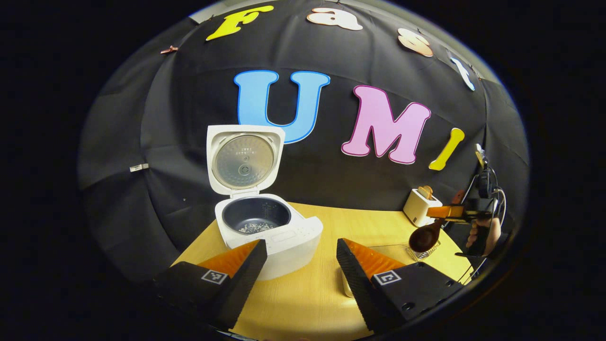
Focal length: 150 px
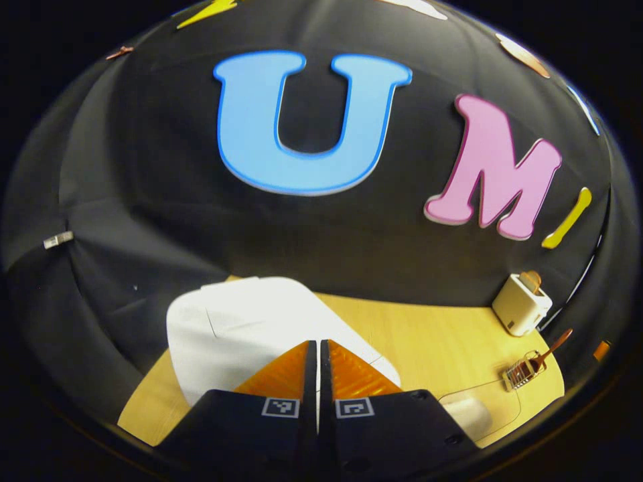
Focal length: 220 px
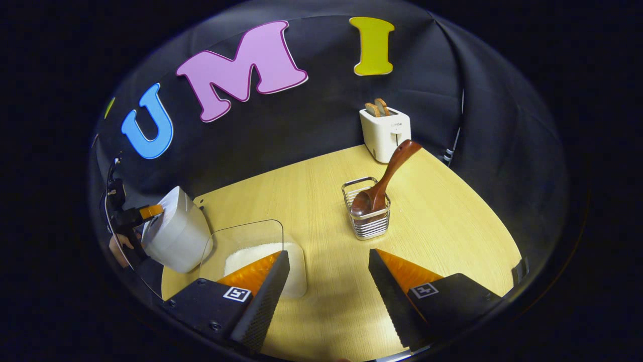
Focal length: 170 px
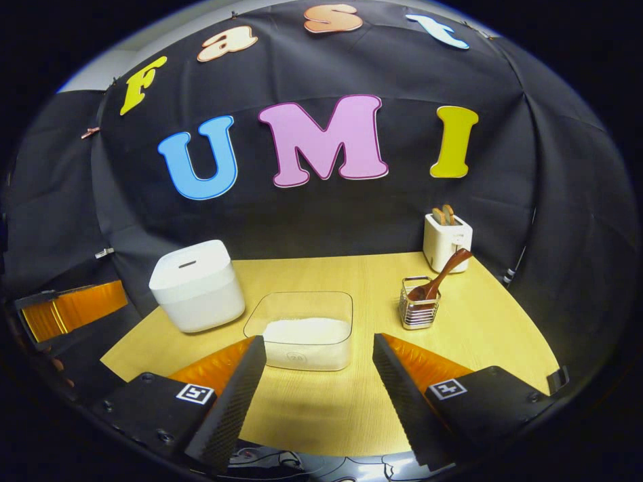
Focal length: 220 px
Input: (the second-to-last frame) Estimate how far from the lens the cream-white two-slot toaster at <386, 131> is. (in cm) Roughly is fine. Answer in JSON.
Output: {"answer_cm": 42}
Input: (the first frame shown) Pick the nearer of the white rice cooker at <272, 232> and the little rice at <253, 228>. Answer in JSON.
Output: {"answer": "white rice cooker"}
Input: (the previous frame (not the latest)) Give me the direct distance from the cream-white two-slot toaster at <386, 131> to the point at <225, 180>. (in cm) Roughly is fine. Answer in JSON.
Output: {"answer_cm": 67}
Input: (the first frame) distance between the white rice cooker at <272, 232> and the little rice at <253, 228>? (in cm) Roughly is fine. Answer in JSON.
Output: {"answer_cm": 22}
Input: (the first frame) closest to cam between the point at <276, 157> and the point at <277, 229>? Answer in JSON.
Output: {"answer": "point at <277, 229>"}
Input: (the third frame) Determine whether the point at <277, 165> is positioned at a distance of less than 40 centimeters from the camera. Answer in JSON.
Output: {"answer": false}
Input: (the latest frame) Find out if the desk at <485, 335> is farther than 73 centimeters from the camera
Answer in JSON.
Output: {"answer": false}
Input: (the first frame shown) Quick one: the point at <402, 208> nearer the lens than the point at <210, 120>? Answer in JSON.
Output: {"answer": false}
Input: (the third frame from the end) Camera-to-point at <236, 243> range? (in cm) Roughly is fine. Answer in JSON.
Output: {"answer_cm": 48}
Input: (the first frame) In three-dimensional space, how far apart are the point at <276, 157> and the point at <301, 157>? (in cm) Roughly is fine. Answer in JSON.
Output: {"answer_cm": 11}
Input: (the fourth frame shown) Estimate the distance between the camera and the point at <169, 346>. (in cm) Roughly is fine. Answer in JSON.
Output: {"answer_cm": 42}
